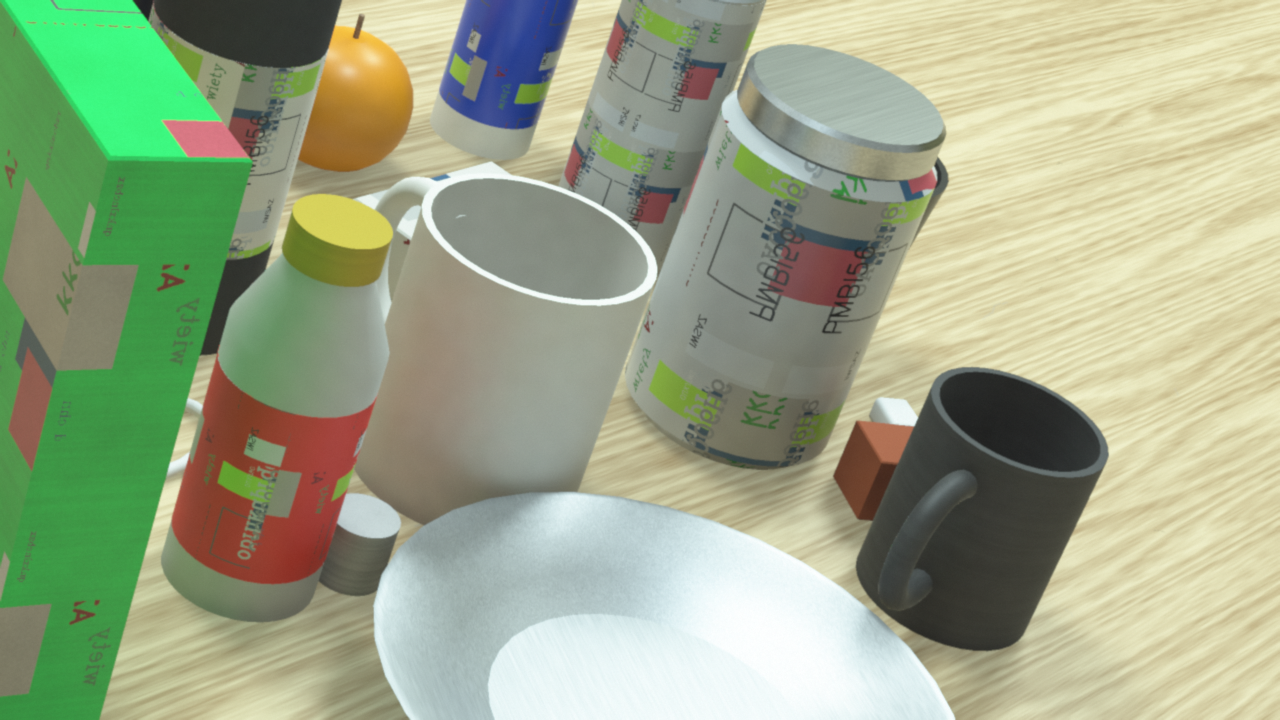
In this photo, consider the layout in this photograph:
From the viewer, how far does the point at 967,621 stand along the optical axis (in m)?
0.933

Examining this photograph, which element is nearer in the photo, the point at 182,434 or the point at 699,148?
the point at 182,434

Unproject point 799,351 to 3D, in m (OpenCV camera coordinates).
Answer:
(0.057, -0.003, 0.964)

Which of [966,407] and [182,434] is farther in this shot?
[966,407]

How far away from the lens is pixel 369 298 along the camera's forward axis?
0.789 m

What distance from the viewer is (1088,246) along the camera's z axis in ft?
4.147

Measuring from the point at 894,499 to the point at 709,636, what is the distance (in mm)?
92

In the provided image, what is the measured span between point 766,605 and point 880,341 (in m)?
0.242

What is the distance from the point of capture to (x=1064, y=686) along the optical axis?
0.940 metres

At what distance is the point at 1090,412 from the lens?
3.679ft

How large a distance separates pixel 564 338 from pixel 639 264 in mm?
54

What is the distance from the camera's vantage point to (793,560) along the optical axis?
0.910m

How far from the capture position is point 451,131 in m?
1.143

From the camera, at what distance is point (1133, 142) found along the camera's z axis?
1.394m

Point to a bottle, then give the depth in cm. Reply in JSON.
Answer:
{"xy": [283, 419], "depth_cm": 78.9}

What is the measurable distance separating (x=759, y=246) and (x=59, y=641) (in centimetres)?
32.5

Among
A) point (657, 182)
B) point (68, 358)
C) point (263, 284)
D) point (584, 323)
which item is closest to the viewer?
point (68, 358)

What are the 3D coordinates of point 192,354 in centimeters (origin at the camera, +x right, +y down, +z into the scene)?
(-11.2, -0.1, 67.8)
